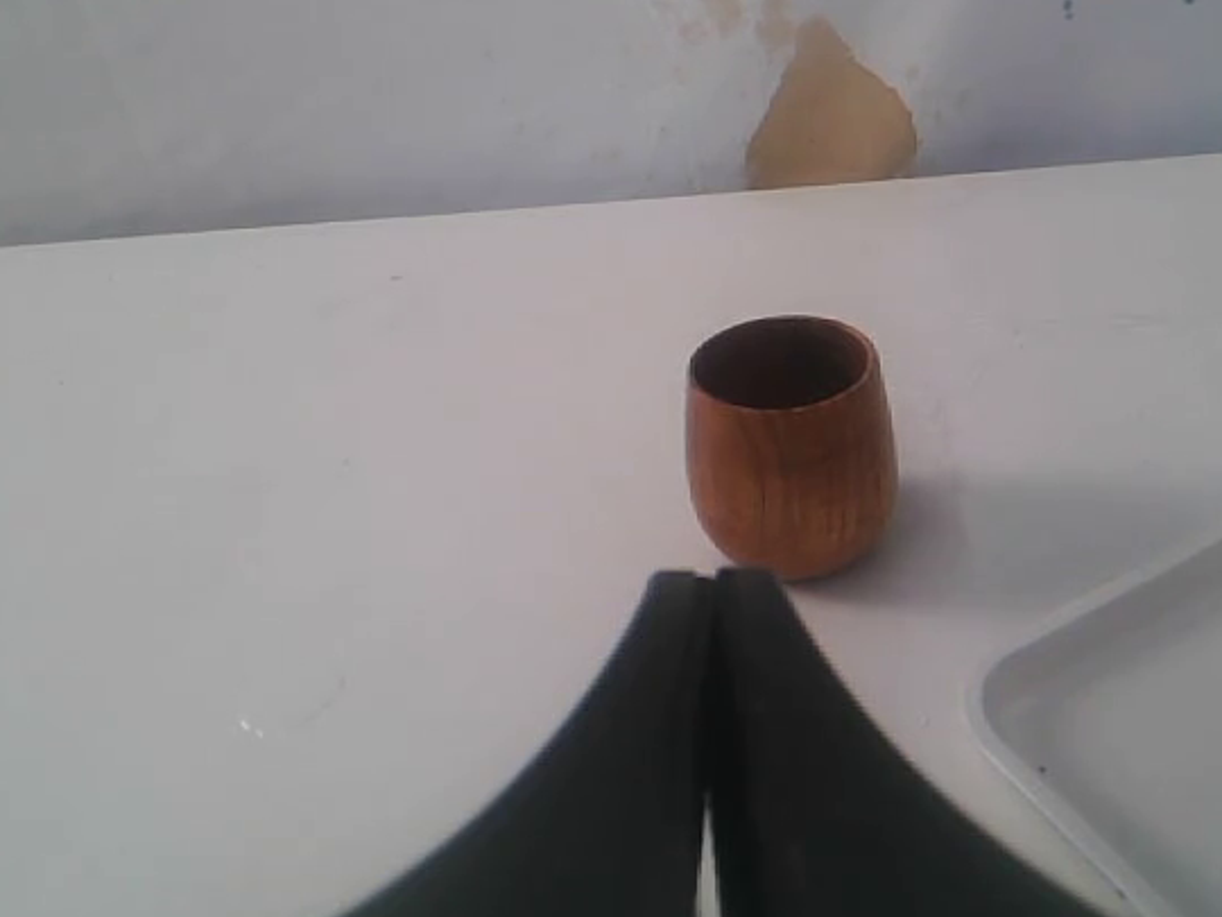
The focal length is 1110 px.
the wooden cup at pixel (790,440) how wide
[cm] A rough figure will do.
Probably around 7 cm.
